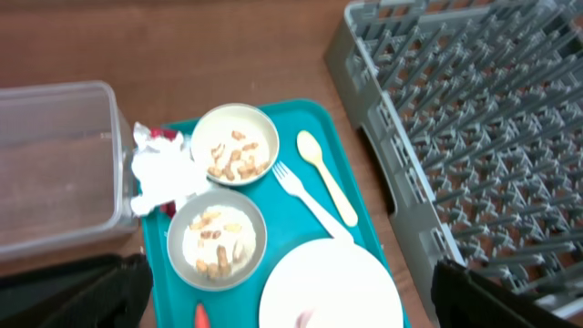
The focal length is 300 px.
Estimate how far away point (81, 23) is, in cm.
50.5
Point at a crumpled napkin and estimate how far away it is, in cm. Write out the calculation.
Pixel: (164, 173)
Edges: (132, 169), (204, 171)
Size in pixels = sqrt((204 - 132)**2 + (171 - 169)**2) = 72 px
Physical size ~ 8.6 cm
Depth = focal length * physical size / size in pixels = 300 * 8.6 / 72 = 35.8 cm
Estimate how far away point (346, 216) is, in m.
0.43
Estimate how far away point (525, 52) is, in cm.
57.6
